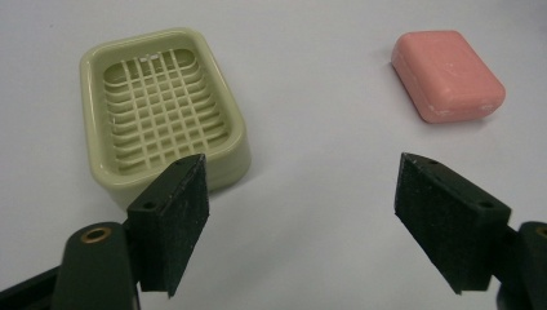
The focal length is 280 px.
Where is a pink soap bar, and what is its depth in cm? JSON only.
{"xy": [454, 88], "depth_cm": 19.0}
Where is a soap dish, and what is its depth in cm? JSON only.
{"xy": [161, 115], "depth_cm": 18.3}
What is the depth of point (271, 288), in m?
0.145
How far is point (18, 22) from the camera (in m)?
0.256
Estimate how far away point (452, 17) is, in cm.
28.3
